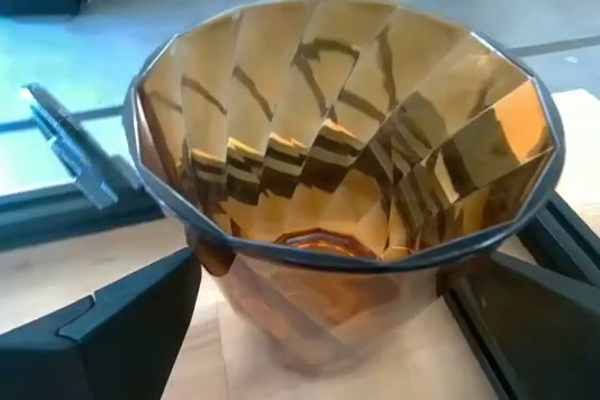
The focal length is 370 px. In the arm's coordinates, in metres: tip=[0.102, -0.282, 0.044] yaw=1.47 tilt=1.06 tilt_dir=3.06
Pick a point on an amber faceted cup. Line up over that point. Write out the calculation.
Amber faceted cup: at (345, 135)
Going straight down, the gripper lands at: (335, 342)
Error right in the picture ≈ 0.005 m
Error up in the picture ≈ 0.059 m
Picture right, in the arm's axes = (cos(yaw), sin(yaw)) = (cos(1.47), sin(1.47)) = (0.101, 0.995)
Picture up, in the arm's axes = (-sin(yaw), cos(yaw)) = (-0.995, 0.101)
Move = error right · picture right + error up · picture up = 0.005 · (0.101, 0.995) + 0.059 · (-0.995, 0.101) = (-0.058, 0.011) m
Target = tip + move = (0.102, -0.282) + (-0.058, 0.011) = (0.044, -0.271) m
Length of the move = √((-0.058)² + 0.011²) = 0.059 m
Lined up before moving (within 0.02 m)? 0.059 ≥ 0.02, so no
